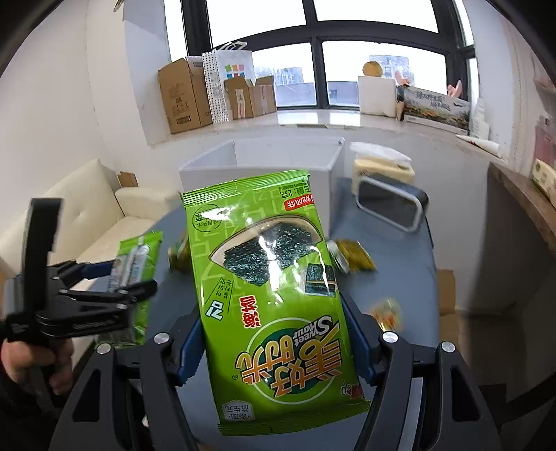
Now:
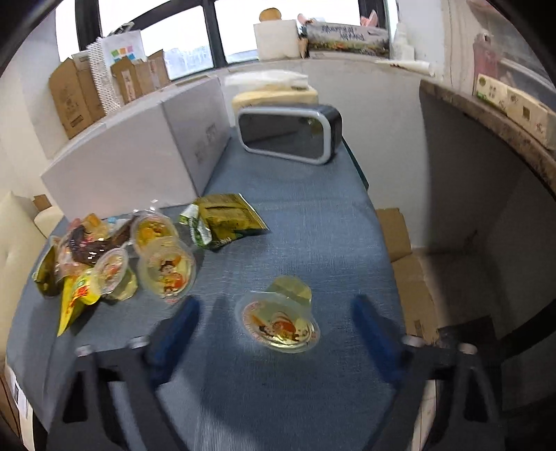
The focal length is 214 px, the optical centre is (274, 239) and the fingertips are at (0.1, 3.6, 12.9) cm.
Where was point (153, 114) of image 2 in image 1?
[319, 175]
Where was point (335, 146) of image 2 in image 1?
[421, 222]
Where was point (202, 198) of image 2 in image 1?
[338, 239]
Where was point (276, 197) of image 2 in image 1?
[379, 249]
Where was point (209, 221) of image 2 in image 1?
[348, 257]
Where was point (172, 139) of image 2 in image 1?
[329, 195]
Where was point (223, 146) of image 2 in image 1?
[340, 197]
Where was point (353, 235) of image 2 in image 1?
[421, 285]
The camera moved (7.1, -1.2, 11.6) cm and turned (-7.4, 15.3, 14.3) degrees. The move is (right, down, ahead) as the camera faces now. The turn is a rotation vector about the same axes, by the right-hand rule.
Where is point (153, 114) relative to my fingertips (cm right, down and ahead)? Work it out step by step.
Match in image 1: (319, 175)
Lens distortion: too large to triangulate
Estimated depth ≈ 14.3 cm
Right of the camera ≈ -10.7 cm
Down from the camera ≈ -11.2 cm
Offset = (right, down, depth) − fingertips = (-10.7, -11.2, 14.3) − (0.1, 3.6, 12.9) = (-10.8, -14.8, 1.4) cm
Would closing now pinch that exact spot? no
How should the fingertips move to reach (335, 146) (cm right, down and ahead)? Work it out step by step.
Match in image 1: (421, 222)
Lens distortion: too large to triangulate
Estimated depth ≈ 23.5 cm
Right of the camera ≈ 7.4 cm
Down from the camera ≈ -11.3 cm
Offset = (right, down, depth) − fingertips = (7.4, -11.3, 23.5) − (0.1, 3.6, 12.9) = (7.3, -14.9, 10.6) cm
Would closing now pinch that exact spot? no
